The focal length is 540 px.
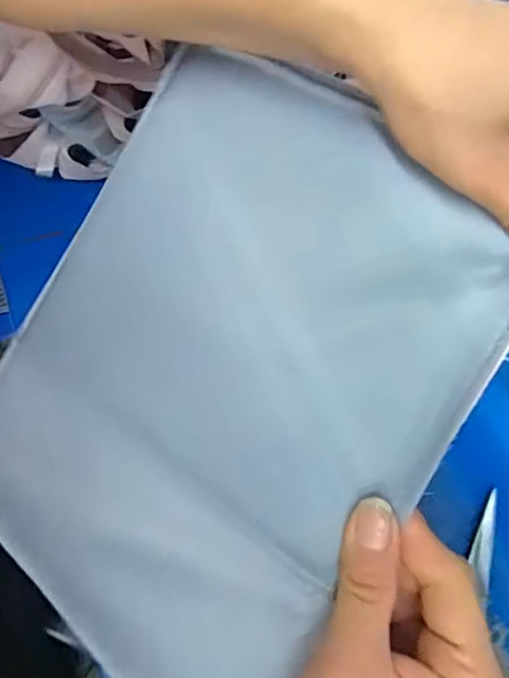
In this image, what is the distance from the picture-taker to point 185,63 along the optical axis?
0.29 metres

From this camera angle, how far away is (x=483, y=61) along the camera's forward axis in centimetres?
17.1

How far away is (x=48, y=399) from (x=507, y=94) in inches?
10.86

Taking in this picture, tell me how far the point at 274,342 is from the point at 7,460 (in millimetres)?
168

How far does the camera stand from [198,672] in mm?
252

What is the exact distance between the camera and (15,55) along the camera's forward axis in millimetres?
345

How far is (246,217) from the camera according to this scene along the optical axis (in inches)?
10.88

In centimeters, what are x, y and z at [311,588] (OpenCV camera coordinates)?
(2.5, 10.3, 24.2)

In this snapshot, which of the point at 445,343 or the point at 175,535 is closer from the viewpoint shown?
the point at 445,343

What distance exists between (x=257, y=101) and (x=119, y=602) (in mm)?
251

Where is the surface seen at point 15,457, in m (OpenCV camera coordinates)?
(-0.131, 0.063, 0.319)

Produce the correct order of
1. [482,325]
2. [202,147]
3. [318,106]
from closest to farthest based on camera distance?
1. [482,325]
2. [318,106]
3. [202,147]

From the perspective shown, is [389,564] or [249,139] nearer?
[389,564]

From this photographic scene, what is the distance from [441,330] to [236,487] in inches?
4.63

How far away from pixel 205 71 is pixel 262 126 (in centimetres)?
4.8

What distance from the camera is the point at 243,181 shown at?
0.28m

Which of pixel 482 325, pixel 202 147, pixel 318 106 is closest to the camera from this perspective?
pixel 482 325

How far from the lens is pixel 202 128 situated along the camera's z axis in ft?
0.92

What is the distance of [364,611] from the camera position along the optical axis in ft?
0.73

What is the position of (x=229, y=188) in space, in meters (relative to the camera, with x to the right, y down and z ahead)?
(-0.013, -0.081, 0.279)

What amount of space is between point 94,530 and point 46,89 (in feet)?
0.94

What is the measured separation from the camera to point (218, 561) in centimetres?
25.6
